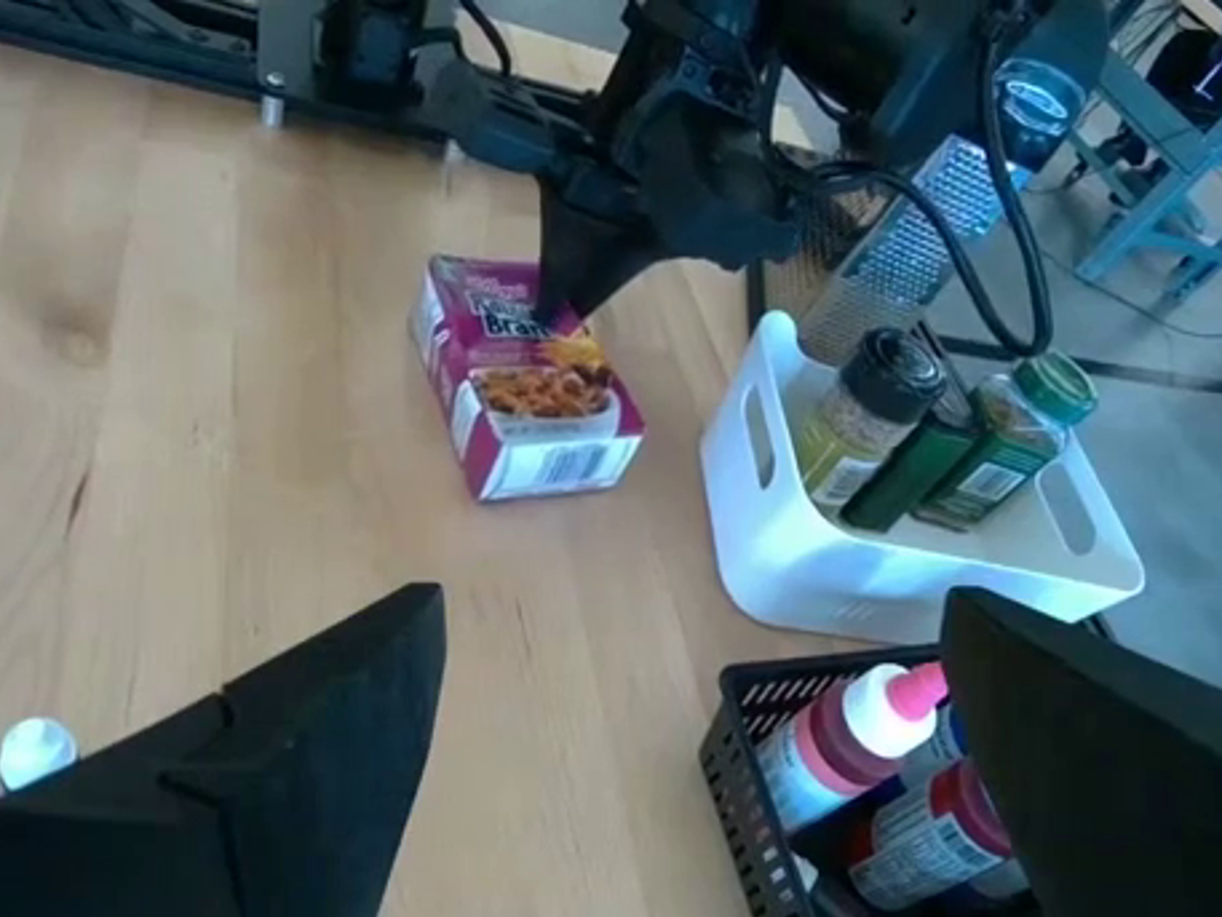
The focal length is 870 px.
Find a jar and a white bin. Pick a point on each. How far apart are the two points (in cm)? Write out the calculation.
Jar: pixel (883, 391), depth: about 38.7 cm
White bin: pixel (819, 576), depth: about 37.4 cm
Gap in the image plane: about 8.7 cm
Depth gap = 38.7 - 37.4 = 1.3 cm
Total distance = sqrt(gap in the image plane^2 + depth gap^2) = sqrt(8.7^2 + 1.3^2) = 8.8 cm
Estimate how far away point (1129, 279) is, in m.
3.346
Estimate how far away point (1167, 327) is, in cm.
319.0
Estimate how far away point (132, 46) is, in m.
0.461
